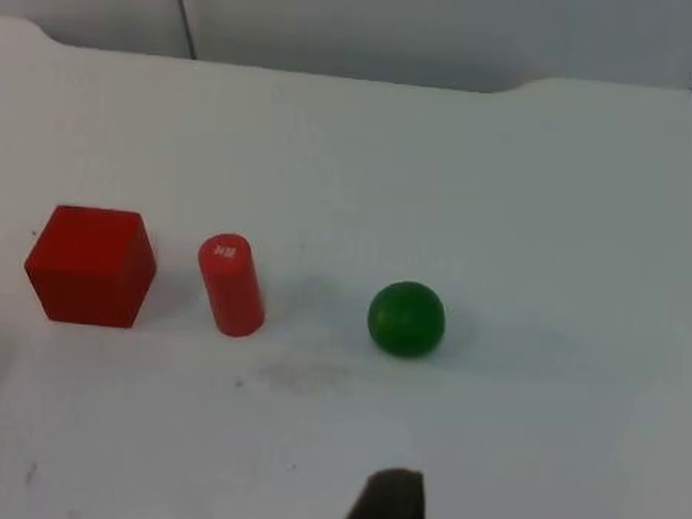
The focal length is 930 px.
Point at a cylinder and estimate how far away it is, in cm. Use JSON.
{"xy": [233, 285], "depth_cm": 51.9}
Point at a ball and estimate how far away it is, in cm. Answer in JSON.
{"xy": [404, 320], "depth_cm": 52.4}
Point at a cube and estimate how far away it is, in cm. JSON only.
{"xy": [91, 265], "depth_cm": 52.1}
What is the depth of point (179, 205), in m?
0.624
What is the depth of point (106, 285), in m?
0.525
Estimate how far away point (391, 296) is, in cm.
52.7
